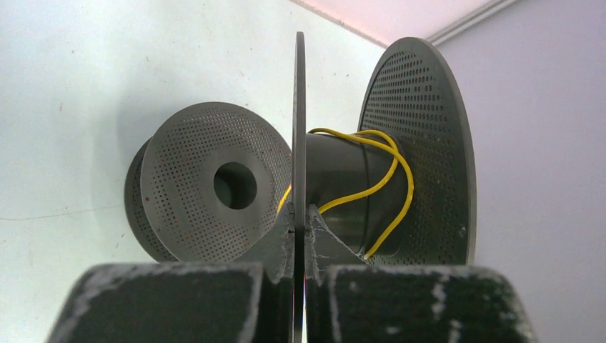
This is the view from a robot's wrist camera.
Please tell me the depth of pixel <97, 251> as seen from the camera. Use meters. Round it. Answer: It's 0.30 meters away.
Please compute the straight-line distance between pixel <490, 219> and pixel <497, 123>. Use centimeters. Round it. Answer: Approximately 25 centimeters.
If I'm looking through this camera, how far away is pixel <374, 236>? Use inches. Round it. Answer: It's 7 inches away.
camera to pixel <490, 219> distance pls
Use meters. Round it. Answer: About 0.79 meters.
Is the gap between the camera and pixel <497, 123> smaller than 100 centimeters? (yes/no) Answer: Yes.
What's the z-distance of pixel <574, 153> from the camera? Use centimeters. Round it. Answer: The depth is 67 centimeters.
